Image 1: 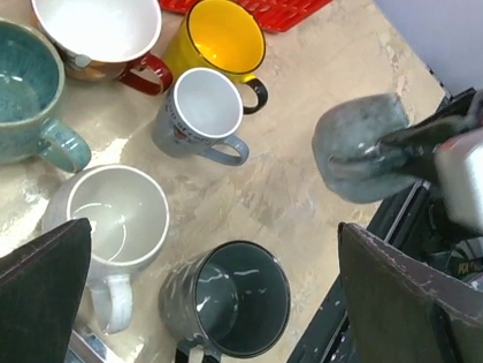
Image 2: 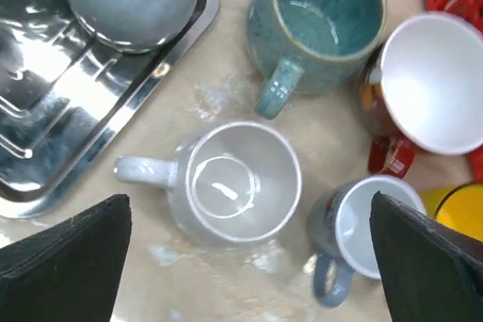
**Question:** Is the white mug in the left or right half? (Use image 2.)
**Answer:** Right

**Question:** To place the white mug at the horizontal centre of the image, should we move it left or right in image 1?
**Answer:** Right

